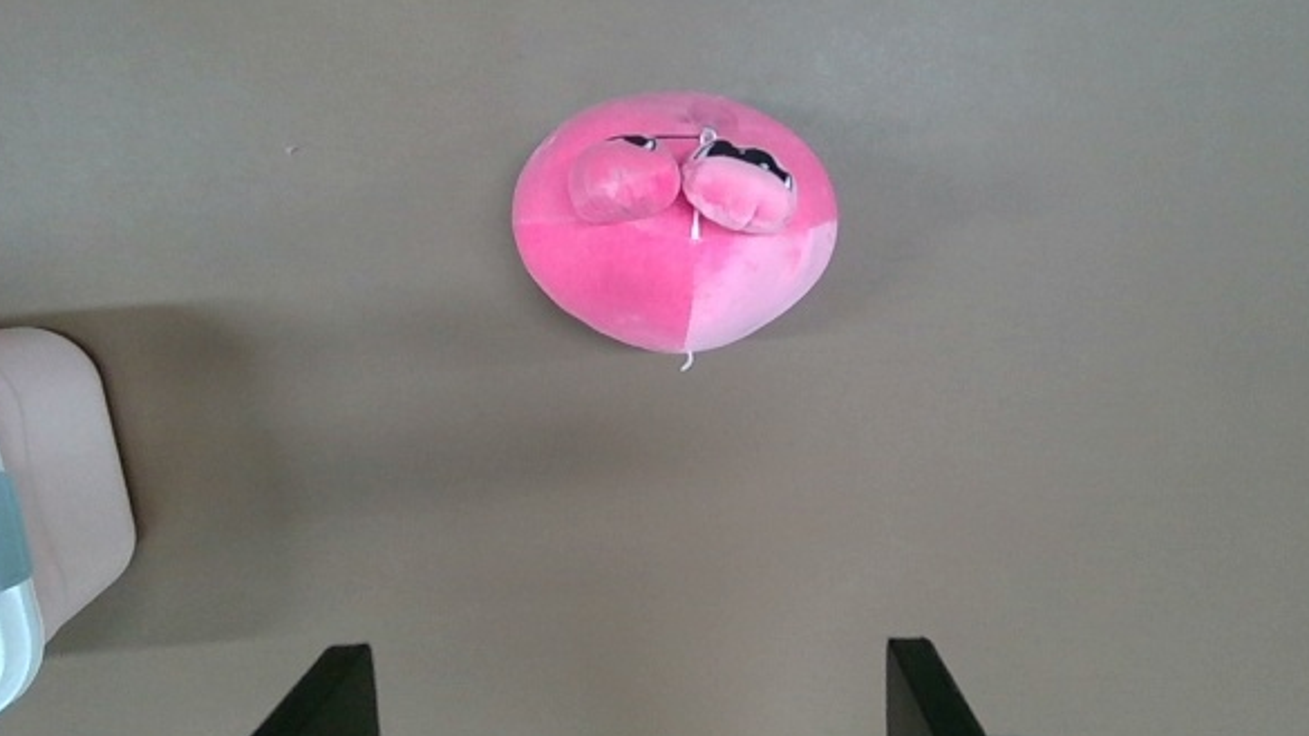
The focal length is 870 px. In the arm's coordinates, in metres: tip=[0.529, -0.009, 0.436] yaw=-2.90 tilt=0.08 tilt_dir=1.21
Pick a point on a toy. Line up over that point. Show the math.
Toy: at (681, 247)
Going straight down, the gripper lands at: (691, 341)
Error right in the picture ≈ -0.003 m
Error up in the picture ≈ 0.055 m
Picture right, in the arm's axes = (cos(yaw), sin(yaw)) = (cos(-2.90), sin(-2.90)) = (-0.971, -0.239)
Picture up, in the arm's axes = (-sin(yaw), cos(yaw)) = (0.239, -0.971)
Move = error right · picture right + error up · picture up = -0.003 · (-0.971, -0.239) + 0.055 · (0.239, -0.971) = (0.016, -0.053) m
New position = tip + move = (0.529, -0.009) + (0.016, -0.053) = (0.545, -0.062) m
Length of the move = √(0.016² + (-0.053)²) = 0.055 m
Already lined up (within 0.02 m)? 0.055 ≥ 0.02, so no
